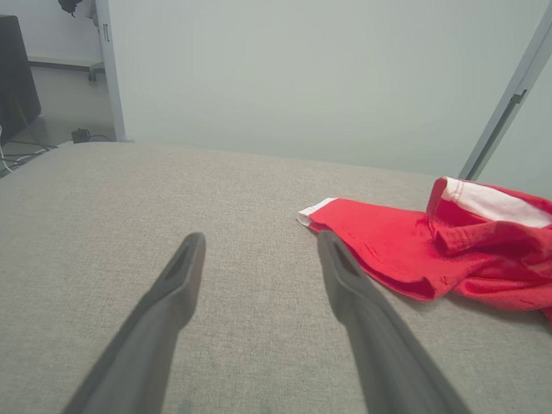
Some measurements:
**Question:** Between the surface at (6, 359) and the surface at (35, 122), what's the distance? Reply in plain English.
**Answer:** Measured point to point, the surface at (6, 359) and the surface at (35, 122) are 1.885 m apart.

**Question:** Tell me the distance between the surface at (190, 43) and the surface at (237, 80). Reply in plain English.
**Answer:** The direct distance between the surface at (190, 43) and the surface at (237, 80) works out to 0.132 m.

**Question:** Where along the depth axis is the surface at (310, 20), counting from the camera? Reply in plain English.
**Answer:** The distance between the lens and the surface at (310, 20) is 0.645 m.

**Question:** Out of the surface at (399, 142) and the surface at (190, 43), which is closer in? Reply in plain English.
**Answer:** Depth-wise, of the surface at (399, 142) and the surface at (190, 43), the nearer is the surface at (190, 43).

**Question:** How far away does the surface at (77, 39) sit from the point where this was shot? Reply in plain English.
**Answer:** The z-distance from the camera to the surface at (77, 39) is 2.533 m.

